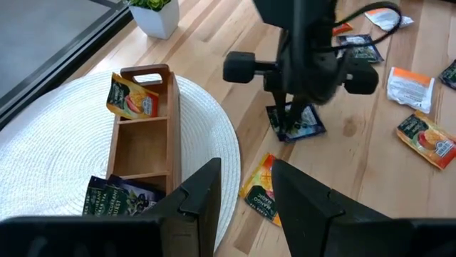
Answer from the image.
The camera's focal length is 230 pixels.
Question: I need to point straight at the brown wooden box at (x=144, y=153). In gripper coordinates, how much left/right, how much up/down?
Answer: Left: 13.1 cm; down: 8.7 cm

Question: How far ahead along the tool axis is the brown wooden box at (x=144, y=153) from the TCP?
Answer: 19.9 cm

